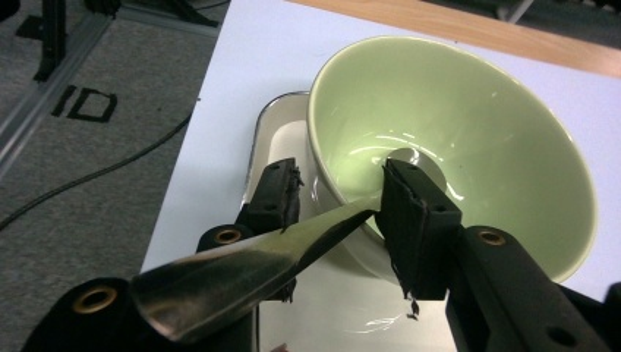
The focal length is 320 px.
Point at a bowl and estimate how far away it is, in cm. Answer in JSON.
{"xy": [476, 147], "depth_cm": 17.5}
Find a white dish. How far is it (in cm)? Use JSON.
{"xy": [281, 125], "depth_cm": 19.3}
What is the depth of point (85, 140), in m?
0.839
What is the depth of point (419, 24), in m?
0.327
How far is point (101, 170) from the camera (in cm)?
80.7
